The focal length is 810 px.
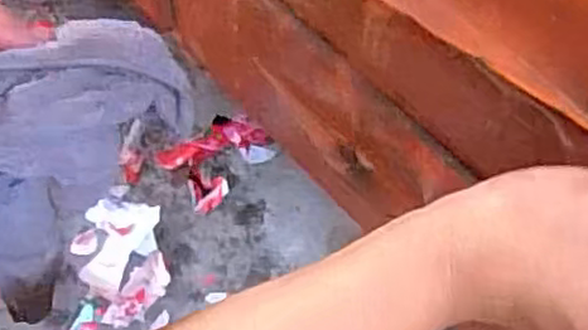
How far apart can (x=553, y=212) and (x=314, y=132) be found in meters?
0.307

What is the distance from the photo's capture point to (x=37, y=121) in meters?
0.335

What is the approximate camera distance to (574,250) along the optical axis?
0.287 meters

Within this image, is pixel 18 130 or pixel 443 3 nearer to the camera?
pixel 18 130

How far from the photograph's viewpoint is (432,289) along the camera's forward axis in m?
0.297

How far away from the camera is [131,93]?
36.9 centimetres

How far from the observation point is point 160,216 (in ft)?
2.785

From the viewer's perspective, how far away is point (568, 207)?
0.292 m

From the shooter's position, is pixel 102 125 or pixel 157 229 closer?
pixel 102 125

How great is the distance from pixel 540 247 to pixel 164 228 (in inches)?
23.79

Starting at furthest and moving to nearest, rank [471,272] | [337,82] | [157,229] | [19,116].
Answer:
[157,229] > [337,82] > [19,116] > [471,272]

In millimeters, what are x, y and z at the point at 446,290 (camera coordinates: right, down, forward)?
(54, 45, 297)

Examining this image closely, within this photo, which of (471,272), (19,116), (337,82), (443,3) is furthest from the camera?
(337,82)

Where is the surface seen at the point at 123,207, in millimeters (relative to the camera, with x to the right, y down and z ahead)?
(-181, 45, 846)

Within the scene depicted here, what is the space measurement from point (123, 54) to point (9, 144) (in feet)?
0.241

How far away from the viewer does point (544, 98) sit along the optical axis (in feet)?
1.203

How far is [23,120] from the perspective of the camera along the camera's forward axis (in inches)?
13.10

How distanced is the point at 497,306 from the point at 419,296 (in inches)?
1.09

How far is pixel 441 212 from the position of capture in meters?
0.309

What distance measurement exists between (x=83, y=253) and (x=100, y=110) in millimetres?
501

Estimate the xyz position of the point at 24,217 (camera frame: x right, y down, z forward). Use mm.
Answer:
(-127, 25, 376)

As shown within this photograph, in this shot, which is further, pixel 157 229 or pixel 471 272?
pixel 157 229
